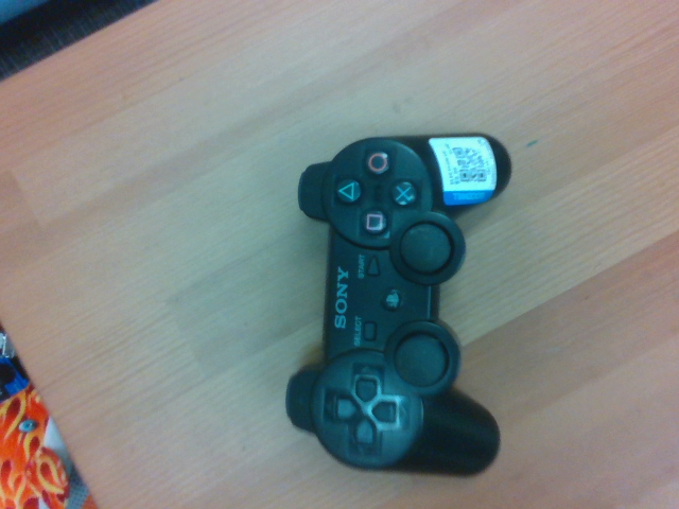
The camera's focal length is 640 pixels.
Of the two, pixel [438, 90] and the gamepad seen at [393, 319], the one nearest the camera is the gamepad seen at [393, 319].
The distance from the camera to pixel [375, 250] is 26 centimetres.
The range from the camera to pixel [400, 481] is 29 centimetres.
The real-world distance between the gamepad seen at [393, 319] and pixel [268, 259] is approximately 7 centimetres.
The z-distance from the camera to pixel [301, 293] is 30 centimetres.
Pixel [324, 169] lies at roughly 26 centimetres from the camera.
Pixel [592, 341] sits 30 centimetres from the camera.
